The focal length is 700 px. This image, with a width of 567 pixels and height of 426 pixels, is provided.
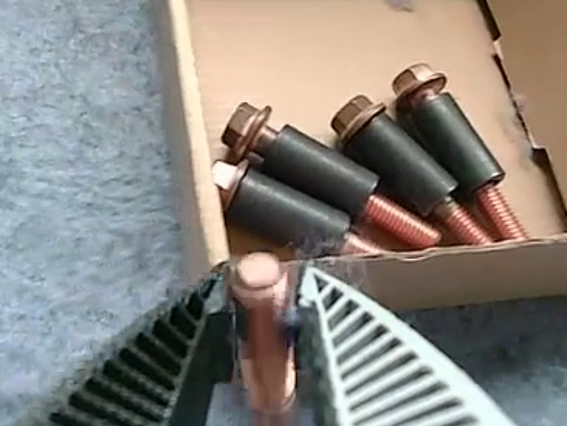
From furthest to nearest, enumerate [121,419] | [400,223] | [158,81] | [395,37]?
[395,37], [158,81], [400,223], [121,419]

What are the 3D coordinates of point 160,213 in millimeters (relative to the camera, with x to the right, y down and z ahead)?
(-38, 0, 215)

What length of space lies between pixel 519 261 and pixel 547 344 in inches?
1.87

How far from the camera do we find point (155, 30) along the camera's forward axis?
0.808 ft

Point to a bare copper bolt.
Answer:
(270, 411)

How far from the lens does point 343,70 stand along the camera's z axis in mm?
252

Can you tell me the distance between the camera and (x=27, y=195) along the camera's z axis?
20.9cm

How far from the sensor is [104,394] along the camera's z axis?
98 mm

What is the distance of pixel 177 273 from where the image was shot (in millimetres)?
207

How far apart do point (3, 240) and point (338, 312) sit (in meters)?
0.124

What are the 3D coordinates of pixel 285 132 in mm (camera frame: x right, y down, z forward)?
(1, -25, 214)

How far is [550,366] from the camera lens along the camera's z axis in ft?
0.716

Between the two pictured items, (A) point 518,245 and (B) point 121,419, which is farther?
(A) point 518,245

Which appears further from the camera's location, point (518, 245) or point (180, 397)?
point (518, 245)

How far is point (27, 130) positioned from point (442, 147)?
0.134 metres

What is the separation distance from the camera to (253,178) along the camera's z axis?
20.4 centimetres

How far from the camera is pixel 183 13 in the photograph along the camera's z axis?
18.7 cm

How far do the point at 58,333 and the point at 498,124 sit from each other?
0.550ft
